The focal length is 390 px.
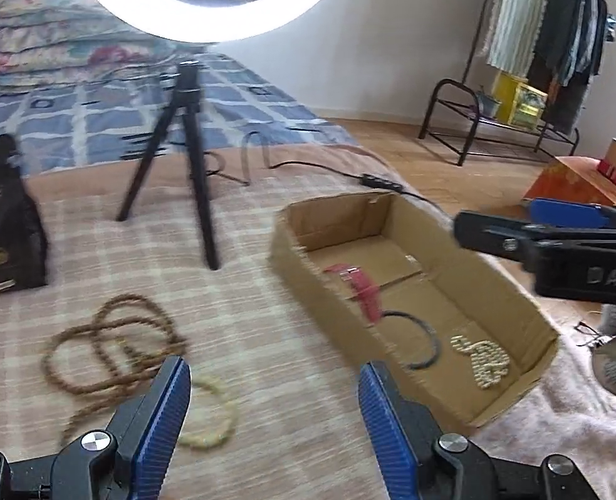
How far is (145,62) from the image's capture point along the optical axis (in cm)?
95.0

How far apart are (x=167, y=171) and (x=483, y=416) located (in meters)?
0.482

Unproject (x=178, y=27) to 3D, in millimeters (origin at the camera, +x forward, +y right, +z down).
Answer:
(264, -100, -183)

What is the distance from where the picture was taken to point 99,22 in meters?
0.798

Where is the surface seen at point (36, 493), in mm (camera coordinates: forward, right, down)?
(54, -56, 51)

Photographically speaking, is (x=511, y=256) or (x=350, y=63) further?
(x=350, y=63)

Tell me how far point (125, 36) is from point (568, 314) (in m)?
1.553

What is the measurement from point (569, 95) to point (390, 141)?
4.501 feet

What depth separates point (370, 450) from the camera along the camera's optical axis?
25.1 cm

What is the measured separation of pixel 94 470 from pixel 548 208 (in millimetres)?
277

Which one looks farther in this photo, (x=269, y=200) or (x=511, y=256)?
(x=269, y=200)

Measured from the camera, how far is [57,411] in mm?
214

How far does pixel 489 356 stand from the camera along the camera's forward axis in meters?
0.333

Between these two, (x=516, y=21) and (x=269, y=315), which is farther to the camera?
(x=516, y=21)

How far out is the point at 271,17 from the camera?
1.001 ft

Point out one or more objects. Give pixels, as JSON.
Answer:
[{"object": "pale yellow-green bead bracelet", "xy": [216, 415]}, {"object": "brown bead necklace", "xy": [107, 340]}]

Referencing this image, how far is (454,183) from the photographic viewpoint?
1.605m

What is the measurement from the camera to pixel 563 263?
0.112m
